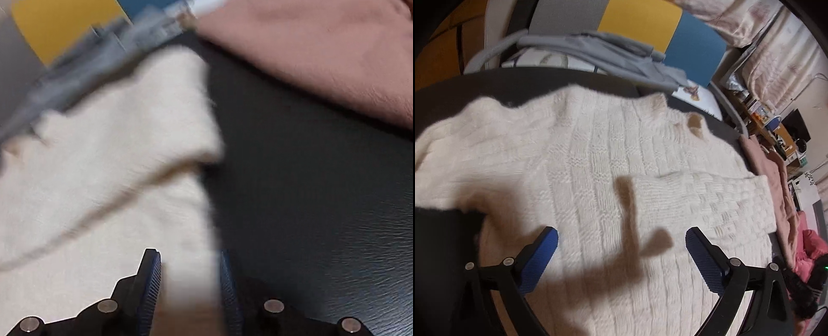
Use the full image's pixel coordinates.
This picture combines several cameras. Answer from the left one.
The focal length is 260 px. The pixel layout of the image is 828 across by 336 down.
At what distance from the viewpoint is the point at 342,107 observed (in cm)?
16.7

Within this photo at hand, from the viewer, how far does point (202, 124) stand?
0.579 feet

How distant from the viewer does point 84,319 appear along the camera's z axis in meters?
0.065

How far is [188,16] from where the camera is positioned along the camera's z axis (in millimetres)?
683

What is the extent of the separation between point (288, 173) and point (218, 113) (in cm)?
9.1

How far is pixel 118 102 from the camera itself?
27.3 cm

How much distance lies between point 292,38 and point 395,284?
202 millimetres

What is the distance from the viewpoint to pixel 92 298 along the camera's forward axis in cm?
13.2

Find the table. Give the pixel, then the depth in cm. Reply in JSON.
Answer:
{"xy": [345, 206], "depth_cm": 13.0}

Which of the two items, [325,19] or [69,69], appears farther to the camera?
[69,69]

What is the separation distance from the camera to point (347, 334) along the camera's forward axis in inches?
2.39

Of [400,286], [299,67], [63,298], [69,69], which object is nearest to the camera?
[400,286]

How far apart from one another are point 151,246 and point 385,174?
0.144m

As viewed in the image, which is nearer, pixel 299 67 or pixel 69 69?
pixel 299 67

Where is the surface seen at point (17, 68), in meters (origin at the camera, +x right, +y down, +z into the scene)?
(-0.766, -0.429, 0.821)

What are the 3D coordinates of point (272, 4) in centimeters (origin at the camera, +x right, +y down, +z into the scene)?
(8.2, -19.6, 26.4)

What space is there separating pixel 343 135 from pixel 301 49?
0.270 ft

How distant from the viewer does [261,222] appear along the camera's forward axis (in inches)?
5.71
